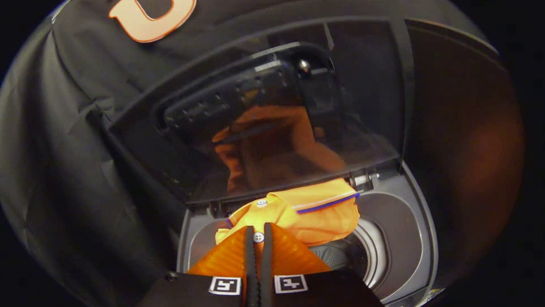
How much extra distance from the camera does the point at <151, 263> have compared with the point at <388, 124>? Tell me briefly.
Looks like 406 millimeters.
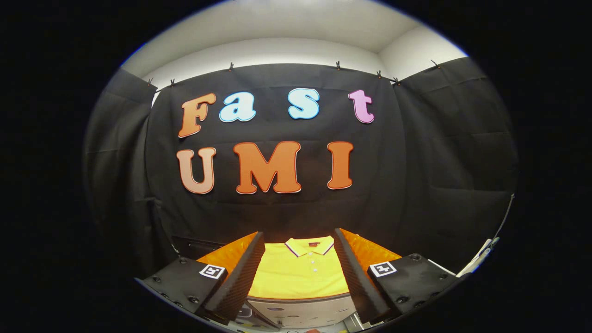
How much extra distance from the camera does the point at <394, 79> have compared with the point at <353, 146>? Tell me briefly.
Looks like 156 millimeters.
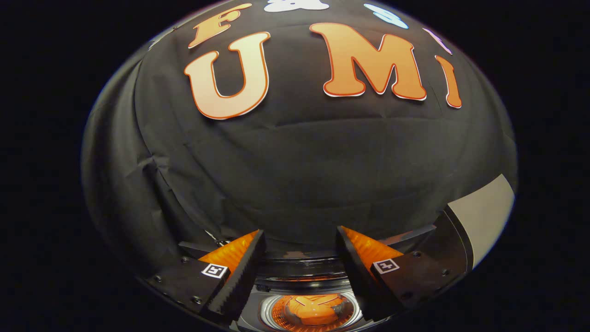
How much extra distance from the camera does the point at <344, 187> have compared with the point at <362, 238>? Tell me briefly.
Looks like 492 millimeters.
